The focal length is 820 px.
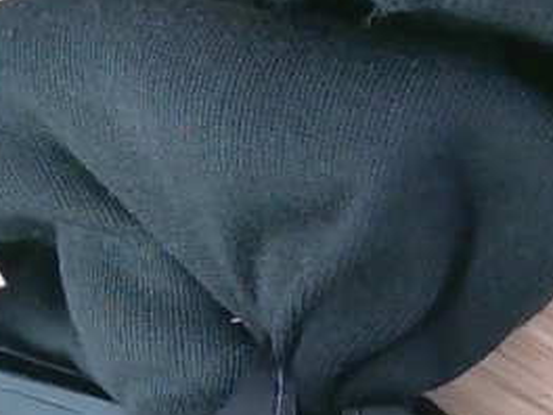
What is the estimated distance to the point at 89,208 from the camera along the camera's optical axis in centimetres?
14.3

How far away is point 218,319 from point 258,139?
0.121ft

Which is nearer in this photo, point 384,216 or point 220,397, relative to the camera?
point 384,216

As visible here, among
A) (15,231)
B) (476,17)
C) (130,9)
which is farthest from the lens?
(15,231)

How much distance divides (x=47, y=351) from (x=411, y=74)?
9.3 centimetres

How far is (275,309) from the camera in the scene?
4.72 inches

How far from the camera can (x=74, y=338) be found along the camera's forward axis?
6.21 inches

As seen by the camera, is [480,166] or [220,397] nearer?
[480,166]

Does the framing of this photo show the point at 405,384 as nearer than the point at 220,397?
Yes

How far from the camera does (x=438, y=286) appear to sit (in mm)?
114

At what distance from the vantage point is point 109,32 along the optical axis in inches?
5.07

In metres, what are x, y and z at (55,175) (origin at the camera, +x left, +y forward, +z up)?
(0.037, 0.143, 0.005)

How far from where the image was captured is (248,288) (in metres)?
0.128

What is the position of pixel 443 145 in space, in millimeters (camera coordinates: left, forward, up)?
(-23, 110, 8)

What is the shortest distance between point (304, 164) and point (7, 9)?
0.061m

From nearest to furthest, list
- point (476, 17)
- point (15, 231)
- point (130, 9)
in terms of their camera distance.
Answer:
point (476, 17) < point (130, 9) < point (15, 231)

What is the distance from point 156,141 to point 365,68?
3.4 cm

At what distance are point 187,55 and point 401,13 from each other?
32 mm

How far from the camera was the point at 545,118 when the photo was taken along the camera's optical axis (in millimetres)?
108

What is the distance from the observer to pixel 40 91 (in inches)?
5.34

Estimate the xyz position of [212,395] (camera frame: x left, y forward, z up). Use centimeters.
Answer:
(1.1, 13.9, -3.2)

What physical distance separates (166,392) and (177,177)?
42 millimetres

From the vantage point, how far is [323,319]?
11.4 cm
